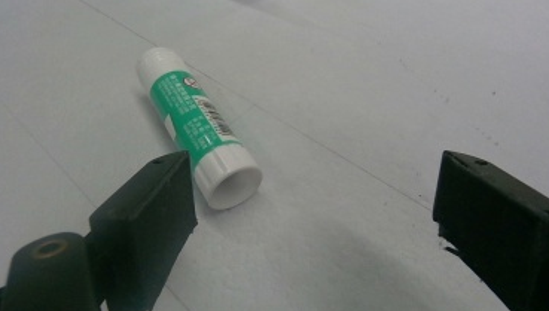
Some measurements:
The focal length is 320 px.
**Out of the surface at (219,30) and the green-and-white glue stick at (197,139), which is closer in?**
green-and-white glue stick at (197,139)

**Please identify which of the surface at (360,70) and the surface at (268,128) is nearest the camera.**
surface at (268,128)

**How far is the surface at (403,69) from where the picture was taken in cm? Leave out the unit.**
19.7

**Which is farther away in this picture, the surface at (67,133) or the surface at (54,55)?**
surface at (54,55)

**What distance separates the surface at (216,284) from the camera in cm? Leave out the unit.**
12.5

